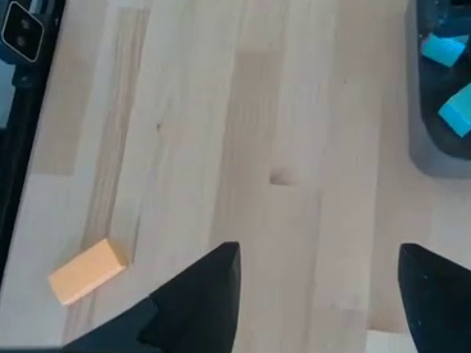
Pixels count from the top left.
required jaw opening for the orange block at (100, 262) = 1.3 inches.
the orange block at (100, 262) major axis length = 2.6 inches.
